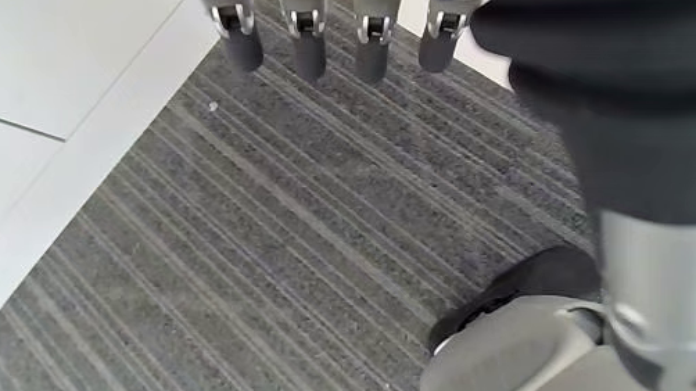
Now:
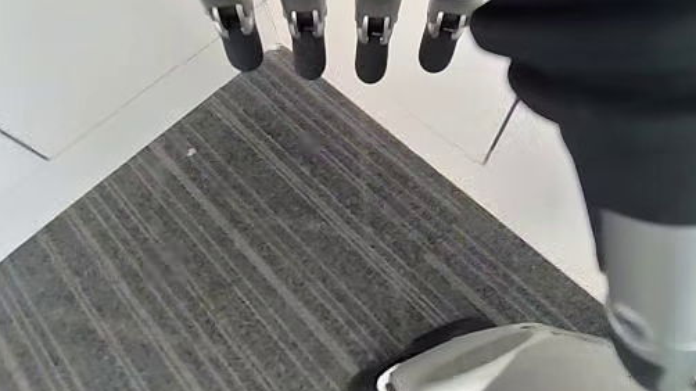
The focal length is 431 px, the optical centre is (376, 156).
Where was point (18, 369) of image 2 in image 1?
[92, 351]
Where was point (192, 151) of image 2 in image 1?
[213, 106]
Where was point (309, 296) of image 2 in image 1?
[370, 247]
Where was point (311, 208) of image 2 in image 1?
[356, 151]
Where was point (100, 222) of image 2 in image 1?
[136, 196]
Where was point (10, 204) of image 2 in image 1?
[39, 191]
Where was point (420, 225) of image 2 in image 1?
[487, 154]
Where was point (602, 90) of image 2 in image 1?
on the gripper
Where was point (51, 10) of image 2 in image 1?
out of view
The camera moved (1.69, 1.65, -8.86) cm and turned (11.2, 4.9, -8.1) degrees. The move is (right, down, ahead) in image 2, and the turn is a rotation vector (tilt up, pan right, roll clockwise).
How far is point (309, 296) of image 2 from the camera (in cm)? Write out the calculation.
Match in image 1: (370, 247)
Lens distortion: small
Corrected for the turn = (370, 247) rotated by (-11.2, -4.9, 8.1) degrees = (311, 336)
Parallax in y = 336 − 296 = 40 px
Pixels from centre = 336 − 156 = 180 px
Depth = (focal length × move down − pixels from centre × move ahead) / parallax = (431 × 1.65 − 180 × (-8.86)) / 40 = (711.15 − (-1594.8)) / 40 = 2305.95 / 40 = 57.6 cm
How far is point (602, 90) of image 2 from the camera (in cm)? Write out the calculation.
Match in image 1: it moves with the camera, so can't triangulate
Depth ≈ 5.1 cm
